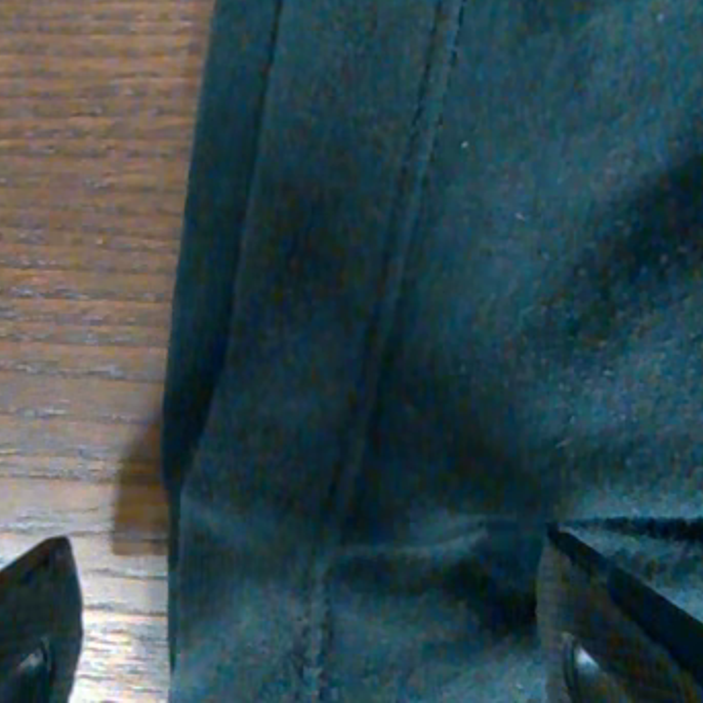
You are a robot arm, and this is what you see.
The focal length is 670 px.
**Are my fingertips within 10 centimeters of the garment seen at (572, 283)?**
Yes.

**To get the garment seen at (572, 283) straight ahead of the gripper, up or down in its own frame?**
Up.

